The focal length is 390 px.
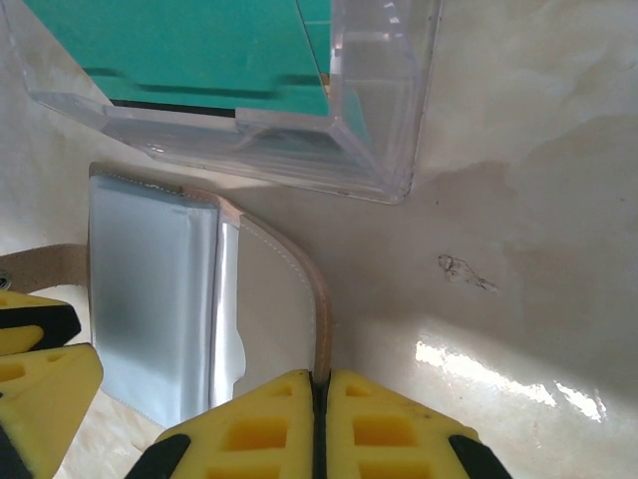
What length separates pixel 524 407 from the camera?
0.345ft

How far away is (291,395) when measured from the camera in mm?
78

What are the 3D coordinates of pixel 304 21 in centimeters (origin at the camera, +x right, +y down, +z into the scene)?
(-0.3, -4.1, 7.3)

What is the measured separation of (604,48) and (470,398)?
93mm

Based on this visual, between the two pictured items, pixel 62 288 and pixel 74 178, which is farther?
pixel 62 288

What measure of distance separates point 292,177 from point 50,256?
0.143 metres

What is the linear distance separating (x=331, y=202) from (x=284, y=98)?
0.040 m

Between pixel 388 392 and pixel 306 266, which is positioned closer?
pixel 388 392

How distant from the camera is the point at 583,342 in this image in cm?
9.6

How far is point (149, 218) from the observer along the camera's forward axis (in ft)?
0.484

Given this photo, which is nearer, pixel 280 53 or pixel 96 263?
pixel 280 53

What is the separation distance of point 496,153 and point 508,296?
3.7 cm

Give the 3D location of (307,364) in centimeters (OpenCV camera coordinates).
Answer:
(-0.4, 3.7, 12.1)

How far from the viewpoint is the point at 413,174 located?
10.8cm

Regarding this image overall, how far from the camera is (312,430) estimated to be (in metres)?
0.066

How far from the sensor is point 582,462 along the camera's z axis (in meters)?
0.101

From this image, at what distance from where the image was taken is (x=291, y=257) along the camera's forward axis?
12.4 centimetres

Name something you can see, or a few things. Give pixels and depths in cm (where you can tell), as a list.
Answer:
- clear box [388,130]
- teal cards [199,50]: 9.0 cm
